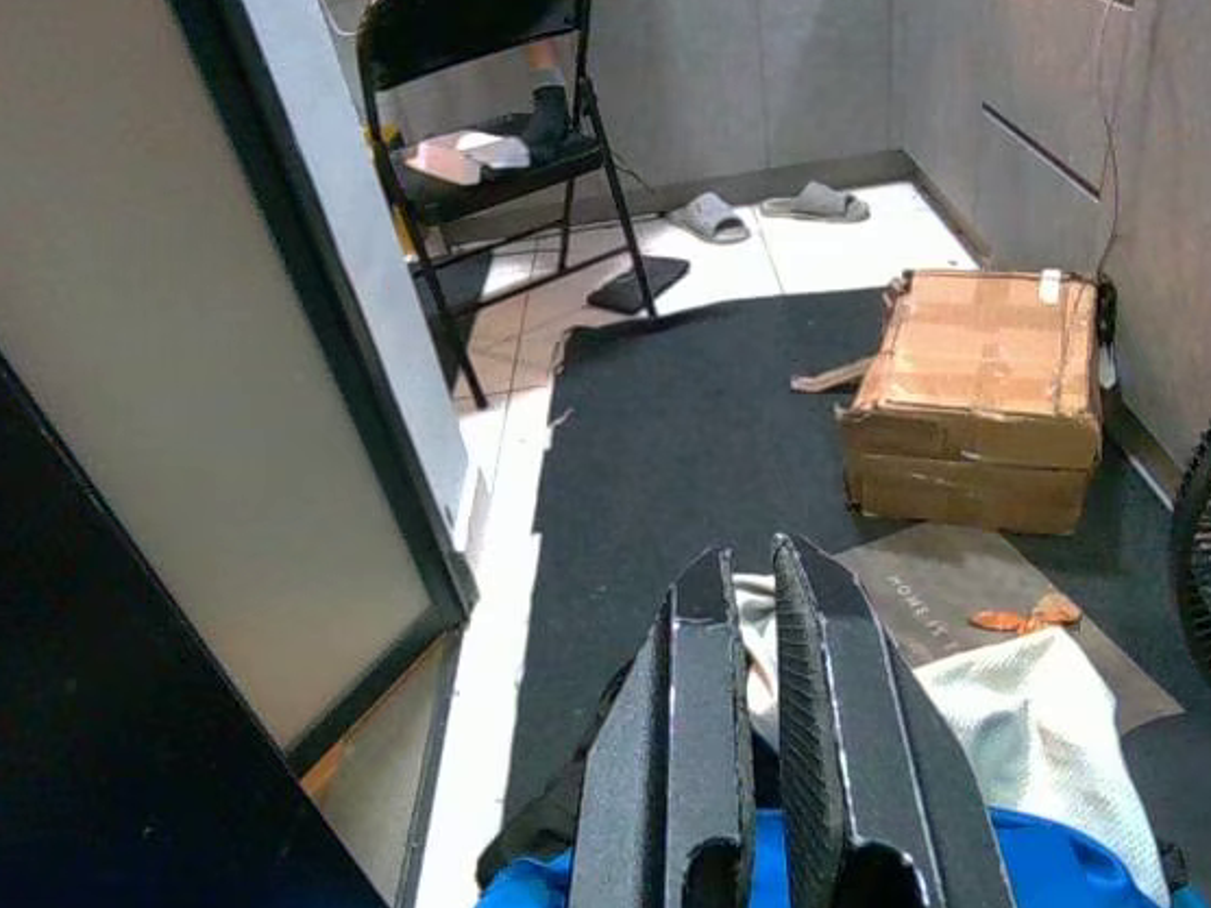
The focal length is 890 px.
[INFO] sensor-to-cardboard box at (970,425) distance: 112.3 cm
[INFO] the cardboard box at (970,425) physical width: 29.3 cm
